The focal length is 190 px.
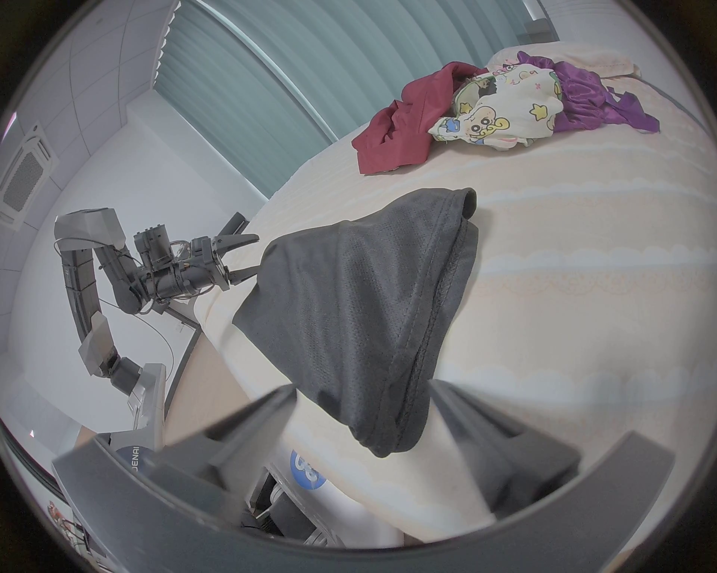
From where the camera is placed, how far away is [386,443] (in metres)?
0.085

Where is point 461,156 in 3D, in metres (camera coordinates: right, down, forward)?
(0.134, -0.170, 0.204)

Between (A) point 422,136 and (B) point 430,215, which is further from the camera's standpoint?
(A) point 422,136

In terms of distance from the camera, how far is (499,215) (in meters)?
0.130

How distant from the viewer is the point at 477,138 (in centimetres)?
16.1

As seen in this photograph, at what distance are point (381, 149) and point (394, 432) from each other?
0.336 metres

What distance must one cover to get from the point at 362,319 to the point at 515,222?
13.6 cm

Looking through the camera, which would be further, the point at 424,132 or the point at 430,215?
the point at 424,132

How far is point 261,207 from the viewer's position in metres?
2.512

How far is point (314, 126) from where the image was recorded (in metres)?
1.440

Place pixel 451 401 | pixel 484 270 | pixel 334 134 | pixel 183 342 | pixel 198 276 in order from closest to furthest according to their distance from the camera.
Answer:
pixel 451 401
pixel 484 270
pixel 198 276
pixel 334 134
pixel 183 342

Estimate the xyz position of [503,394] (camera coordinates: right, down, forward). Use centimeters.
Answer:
(7.4, 5.4, 7.6)

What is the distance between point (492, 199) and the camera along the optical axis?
0.467ft

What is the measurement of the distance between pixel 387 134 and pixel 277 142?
2.079 meters

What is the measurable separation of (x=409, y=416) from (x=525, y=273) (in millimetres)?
112

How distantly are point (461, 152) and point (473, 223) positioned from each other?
0.152m

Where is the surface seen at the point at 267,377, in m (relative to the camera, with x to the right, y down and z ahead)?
(-0.102, 0.102, 0.193)

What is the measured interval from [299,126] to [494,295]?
2149 mm

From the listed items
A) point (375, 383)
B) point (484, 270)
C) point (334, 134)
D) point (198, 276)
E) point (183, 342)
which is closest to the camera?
point (375, 383)

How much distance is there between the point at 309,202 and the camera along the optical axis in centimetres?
48.9

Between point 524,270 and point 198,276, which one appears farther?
point 198,276

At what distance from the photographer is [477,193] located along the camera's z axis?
0.513 feet

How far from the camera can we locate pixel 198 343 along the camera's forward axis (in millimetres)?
2278
